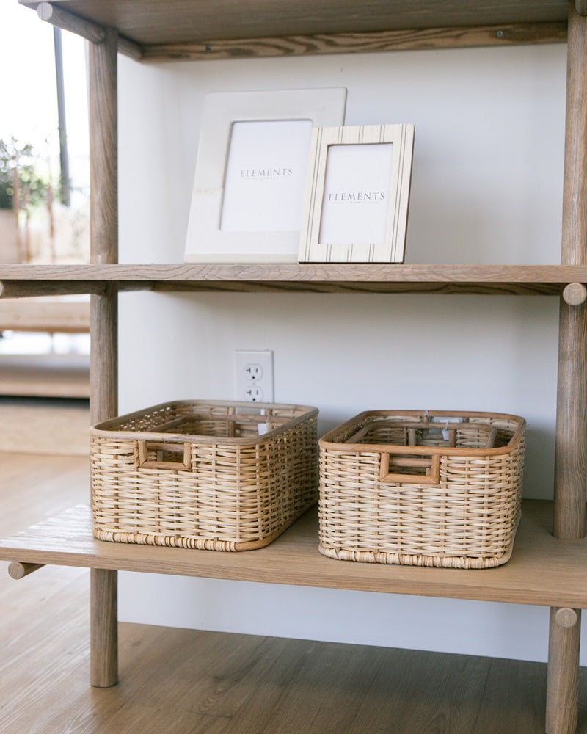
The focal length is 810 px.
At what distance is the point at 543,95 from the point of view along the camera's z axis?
1.27 m

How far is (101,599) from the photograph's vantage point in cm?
131

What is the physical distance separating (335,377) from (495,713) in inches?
23.1

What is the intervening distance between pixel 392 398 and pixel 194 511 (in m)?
0.45

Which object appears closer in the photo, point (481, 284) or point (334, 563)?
point (334, 563)

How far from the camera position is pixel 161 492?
3.60 feet

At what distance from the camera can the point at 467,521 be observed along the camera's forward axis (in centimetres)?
100

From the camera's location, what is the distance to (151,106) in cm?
143

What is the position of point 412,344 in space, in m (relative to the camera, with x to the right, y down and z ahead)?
(0.20, -0.04, 1.37)

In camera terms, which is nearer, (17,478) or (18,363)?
(17,478)

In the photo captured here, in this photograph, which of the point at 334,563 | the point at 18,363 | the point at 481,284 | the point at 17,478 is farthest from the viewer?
the point at 18,363

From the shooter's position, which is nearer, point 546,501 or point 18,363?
point 546,501

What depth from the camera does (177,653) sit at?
142cm

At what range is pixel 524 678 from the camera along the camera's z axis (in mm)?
1322

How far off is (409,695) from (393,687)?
3 cm

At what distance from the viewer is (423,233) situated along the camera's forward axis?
134 cm

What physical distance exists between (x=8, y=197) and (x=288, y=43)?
297 cm

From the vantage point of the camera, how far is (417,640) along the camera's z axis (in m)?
1.42

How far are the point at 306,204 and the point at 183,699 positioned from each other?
0.78m

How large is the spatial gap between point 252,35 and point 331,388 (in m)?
0.60

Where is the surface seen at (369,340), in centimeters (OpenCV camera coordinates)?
(13, -4, 139)

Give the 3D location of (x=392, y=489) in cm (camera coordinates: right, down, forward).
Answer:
(12, 15, 101)

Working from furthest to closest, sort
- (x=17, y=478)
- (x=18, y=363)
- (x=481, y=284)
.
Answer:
1. (x=18, y=363)
2. (x=17, y=478)
3. (x=481, y=284)
